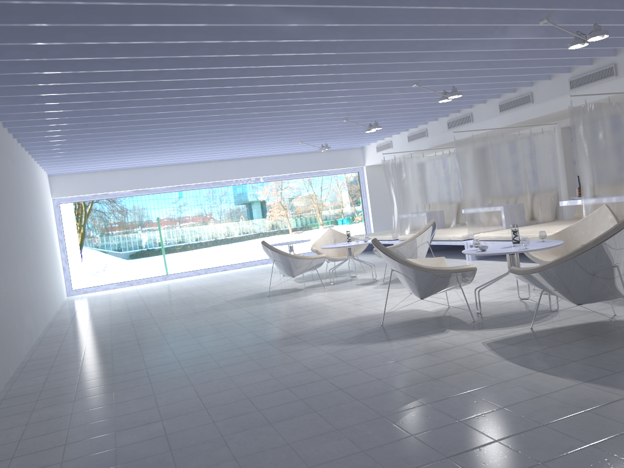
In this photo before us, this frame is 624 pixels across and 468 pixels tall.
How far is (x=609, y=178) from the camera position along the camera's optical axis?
628cm

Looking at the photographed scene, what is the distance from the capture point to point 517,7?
170 inches

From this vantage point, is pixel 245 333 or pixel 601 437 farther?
pixel 245 333

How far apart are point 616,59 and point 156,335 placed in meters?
6.31

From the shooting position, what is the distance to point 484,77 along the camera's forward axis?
7199mm

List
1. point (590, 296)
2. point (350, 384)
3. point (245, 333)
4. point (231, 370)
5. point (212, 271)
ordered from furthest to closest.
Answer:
point (212, 271) > point (245, 333) > point (231, 370) > point (590, 296) > point (350, 384)

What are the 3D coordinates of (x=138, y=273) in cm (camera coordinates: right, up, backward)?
(-419, -95, -1300)

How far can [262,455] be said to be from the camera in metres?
2.41

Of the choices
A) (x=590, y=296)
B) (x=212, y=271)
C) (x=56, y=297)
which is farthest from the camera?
(x=212, y=271)

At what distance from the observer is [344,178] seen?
49.1 ft

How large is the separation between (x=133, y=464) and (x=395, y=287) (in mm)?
4562

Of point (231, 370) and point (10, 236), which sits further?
point (10, 236)

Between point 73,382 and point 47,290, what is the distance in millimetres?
4299

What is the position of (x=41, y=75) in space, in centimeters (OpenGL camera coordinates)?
(-235, 138, -468)

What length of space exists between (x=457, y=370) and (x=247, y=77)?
3507mm

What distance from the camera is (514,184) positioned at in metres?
8.57

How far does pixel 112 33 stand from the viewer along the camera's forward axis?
3904mm

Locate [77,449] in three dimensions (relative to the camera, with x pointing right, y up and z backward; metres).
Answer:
(-1.20, -1.10, -2.77)

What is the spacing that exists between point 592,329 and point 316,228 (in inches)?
438

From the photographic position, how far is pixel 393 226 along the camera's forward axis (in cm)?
1034

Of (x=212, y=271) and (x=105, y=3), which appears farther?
(x=212, y=271)

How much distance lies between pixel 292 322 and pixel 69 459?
2.88 meters

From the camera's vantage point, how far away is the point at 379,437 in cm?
244
